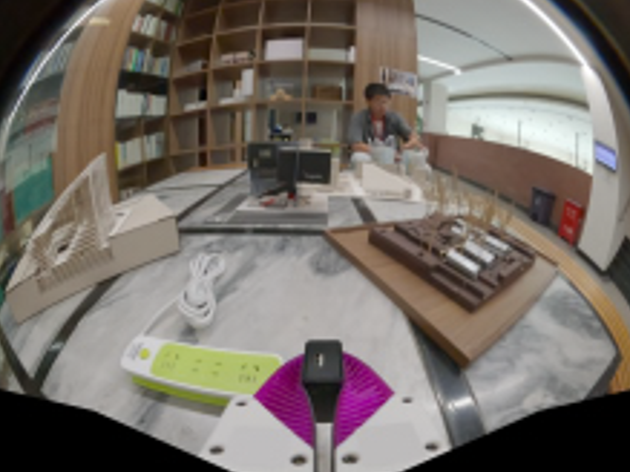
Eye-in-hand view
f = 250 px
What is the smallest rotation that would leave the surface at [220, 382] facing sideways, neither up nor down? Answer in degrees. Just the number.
89

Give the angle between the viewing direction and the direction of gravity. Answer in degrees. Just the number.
66

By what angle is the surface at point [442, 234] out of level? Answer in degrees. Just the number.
2

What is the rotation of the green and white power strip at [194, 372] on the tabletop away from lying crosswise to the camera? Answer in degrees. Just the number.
1

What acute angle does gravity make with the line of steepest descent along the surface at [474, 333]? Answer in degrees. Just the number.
90

